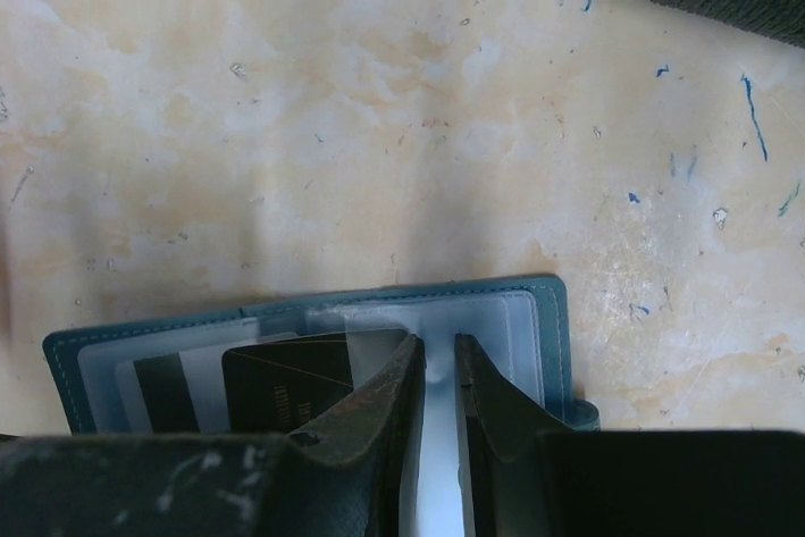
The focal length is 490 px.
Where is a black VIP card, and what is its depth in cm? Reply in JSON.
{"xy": [288, 379], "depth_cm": 15.3}
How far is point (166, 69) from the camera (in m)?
0.146
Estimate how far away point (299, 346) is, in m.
0.152
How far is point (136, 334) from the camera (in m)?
0.147
